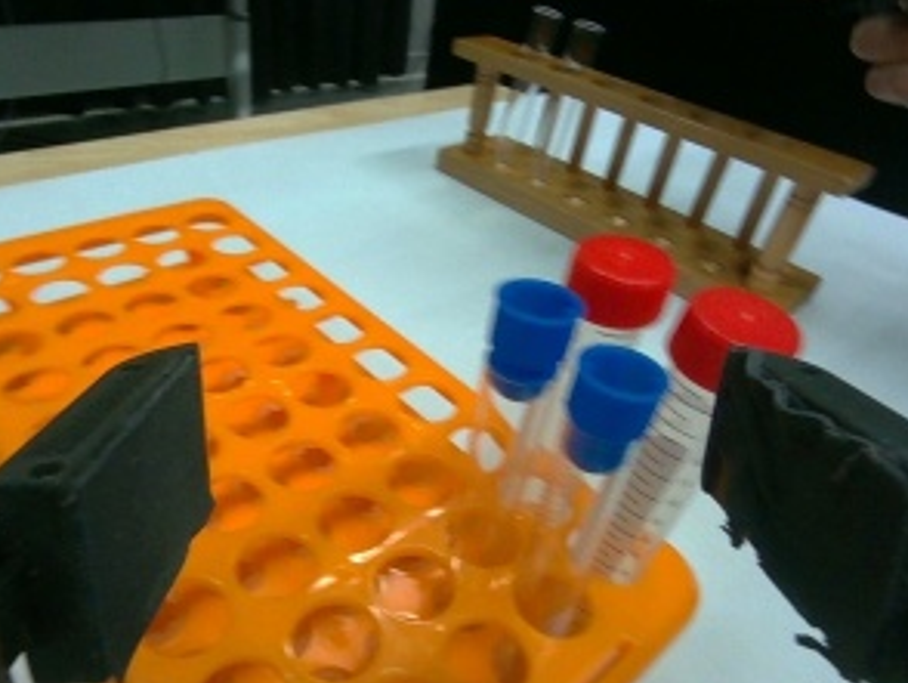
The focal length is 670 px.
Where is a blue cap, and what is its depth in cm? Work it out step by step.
Location: (619, 384)
Edge pixels: (577, 466), (635, 349)
Span in pixels = √((635 - 577)² + (466 - 349)²) = 131 px
Real span ≈ 2.3 cm
Depth = focal length × real span / span in pixels = 670 × 2.3 / 131 = 11.8 cm
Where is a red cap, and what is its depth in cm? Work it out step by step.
Location: (730, 319)
Edge pixels: (675, 357), (781, 306)
Span in pixels = √((781 - 675)² + (357 - 306)²) = 118 px
Real span ≈ 2.1 cm
Depth = focal length × real span / span in pixels = 670 × 2.1 / 118 = 11.9 cm
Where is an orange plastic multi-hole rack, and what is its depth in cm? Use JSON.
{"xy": [328, 628], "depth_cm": 14.4}
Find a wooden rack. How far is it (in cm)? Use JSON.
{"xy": [579, 199], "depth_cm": 42.2}
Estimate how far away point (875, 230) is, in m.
0.467
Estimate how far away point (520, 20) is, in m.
1.350
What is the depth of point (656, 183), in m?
0.412
